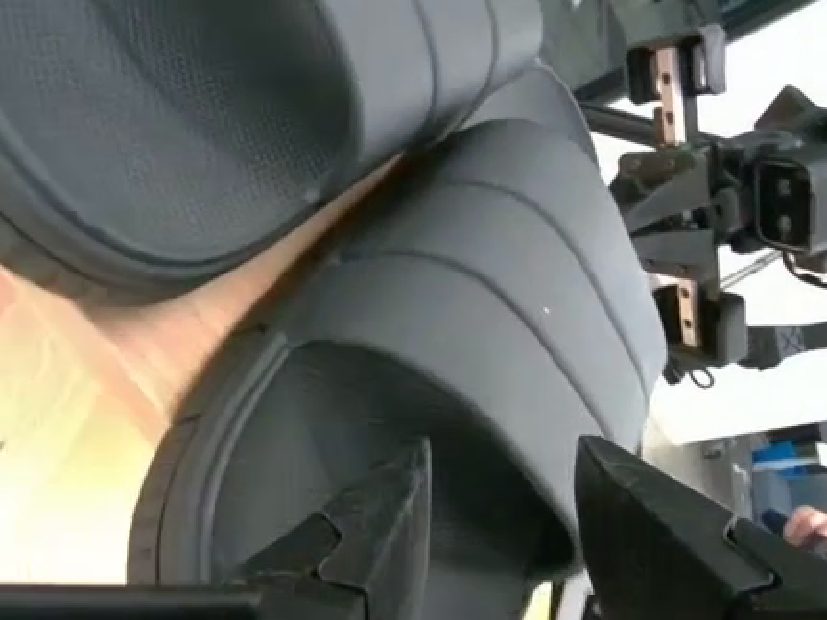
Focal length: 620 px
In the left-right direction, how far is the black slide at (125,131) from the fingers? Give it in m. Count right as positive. -0.059
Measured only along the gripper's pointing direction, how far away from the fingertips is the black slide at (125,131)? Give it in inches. 0.2
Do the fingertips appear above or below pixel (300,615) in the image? above
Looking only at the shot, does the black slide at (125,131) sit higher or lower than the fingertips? higher
